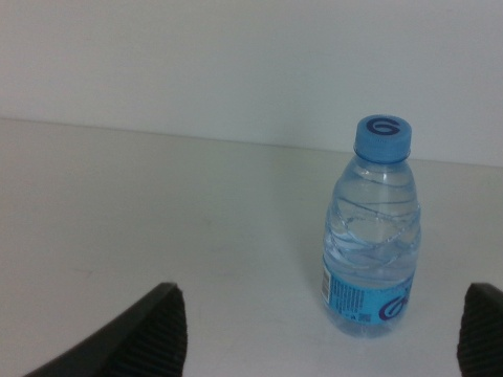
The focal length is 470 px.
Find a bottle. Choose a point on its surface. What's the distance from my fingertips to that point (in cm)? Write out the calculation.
Where the fingertips would meet: pixel (327, 314), depth ≈ 11.9 cm
Bottle: pixel (373, 246), depth ≈ 28.7 cm
Ahead = object depth - fingertip depth = 28.7 - 11.9 = 16.8 cm
Right of the fingertips ≈ 3.7 cm
Down from the fingertips ≈ 0.3 cm
Straight-line distance = √(ahead² + right² + down²) = √(16.8² + 3.7² + 0.3²) = 17.2 cm
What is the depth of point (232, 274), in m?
0.398
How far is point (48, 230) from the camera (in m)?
0.437
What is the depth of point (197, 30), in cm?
47.4
